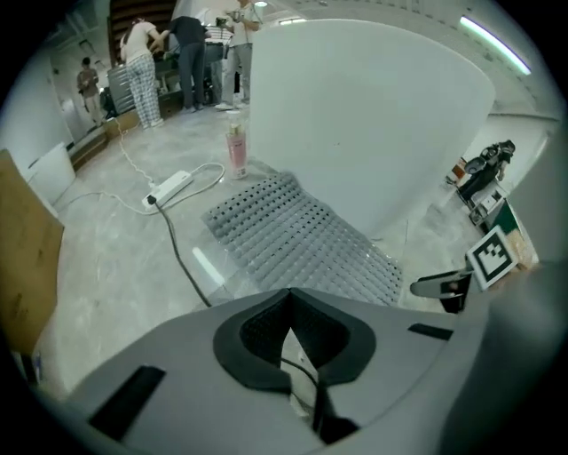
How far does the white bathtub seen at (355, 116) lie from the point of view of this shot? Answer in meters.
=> 0.260 m
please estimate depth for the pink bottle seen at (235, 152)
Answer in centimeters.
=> 42.6 cm
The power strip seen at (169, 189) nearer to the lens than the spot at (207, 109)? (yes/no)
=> Yes
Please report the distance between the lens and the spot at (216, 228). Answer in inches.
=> 13.8 in
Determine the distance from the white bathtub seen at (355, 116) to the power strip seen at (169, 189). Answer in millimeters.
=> 645 mm
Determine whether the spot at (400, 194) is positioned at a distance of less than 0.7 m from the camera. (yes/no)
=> Yes
